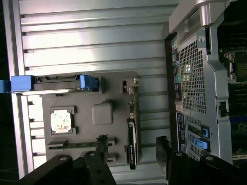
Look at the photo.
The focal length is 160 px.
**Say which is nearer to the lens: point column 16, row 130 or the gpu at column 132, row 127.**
The gpu at column 132, row 127

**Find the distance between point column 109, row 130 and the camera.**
Roughly 36.5 centimeters

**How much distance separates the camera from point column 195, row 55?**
Roughly 25.0 centimeters

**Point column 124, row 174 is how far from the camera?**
Roughly 37.4 centimeters

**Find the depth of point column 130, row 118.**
Roughly 30.0 centimeters

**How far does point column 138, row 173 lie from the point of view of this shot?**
Roughly 37.3 centimeters

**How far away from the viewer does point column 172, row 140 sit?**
Roughly 35.7 centimeters

